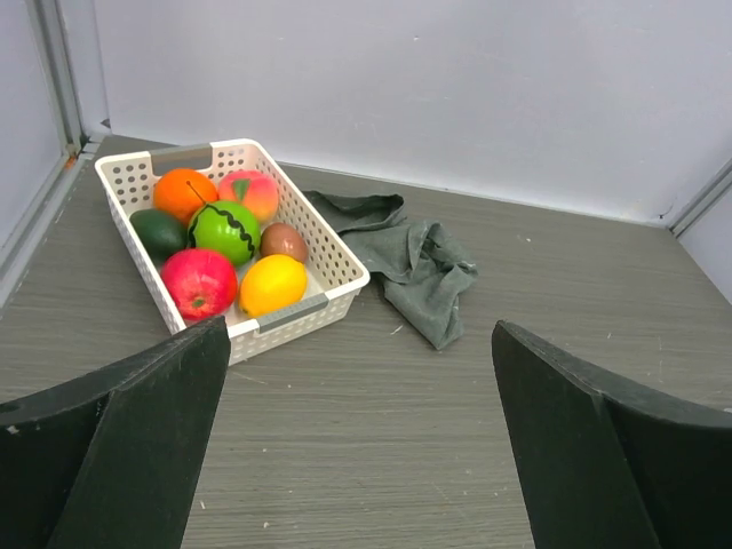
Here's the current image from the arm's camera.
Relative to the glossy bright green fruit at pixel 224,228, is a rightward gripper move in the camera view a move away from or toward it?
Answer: Away from
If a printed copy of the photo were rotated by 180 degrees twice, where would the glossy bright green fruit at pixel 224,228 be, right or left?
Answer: Left
